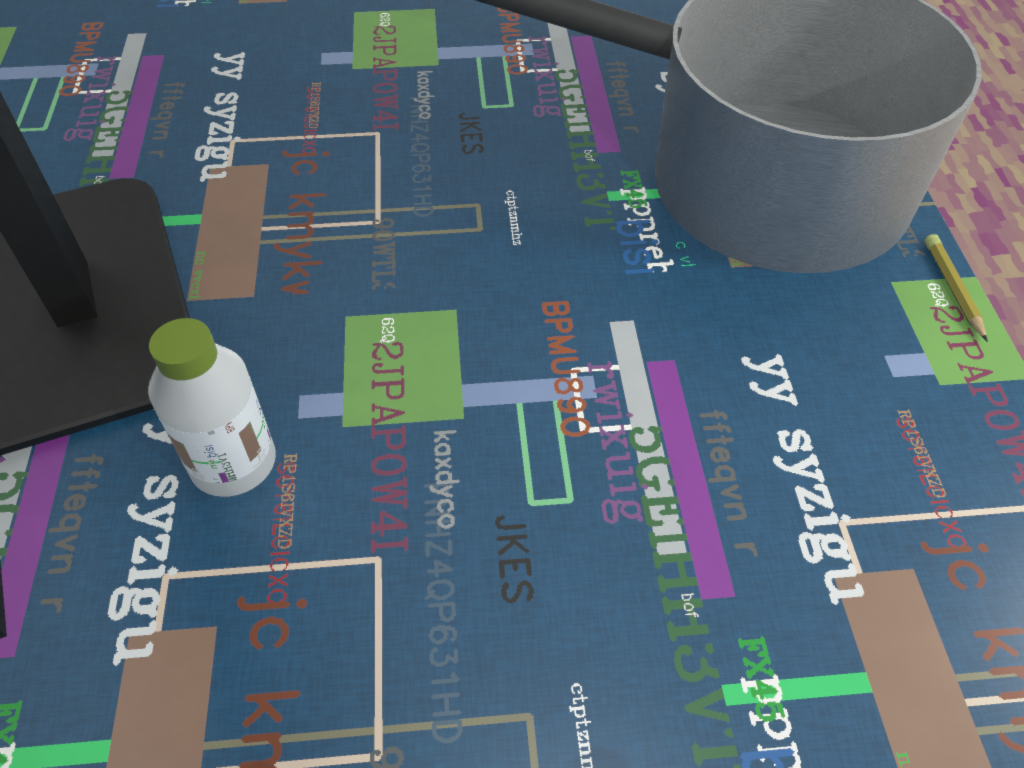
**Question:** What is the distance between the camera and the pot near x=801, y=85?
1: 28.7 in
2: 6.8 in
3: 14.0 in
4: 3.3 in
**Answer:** 1

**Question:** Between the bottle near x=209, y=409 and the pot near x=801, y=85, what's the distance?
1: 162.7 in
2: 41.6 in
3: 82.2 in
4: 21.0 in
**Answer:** 4

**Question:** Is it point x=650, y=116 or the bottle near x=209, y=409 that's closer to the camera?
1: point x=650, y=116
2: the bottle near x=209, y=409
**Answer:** 2

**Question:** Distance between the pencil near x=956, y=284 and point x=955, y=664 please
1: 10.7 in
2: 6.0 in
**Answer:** 1

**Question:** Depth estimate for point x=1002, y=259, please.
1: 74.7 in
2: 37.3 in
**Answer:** 1

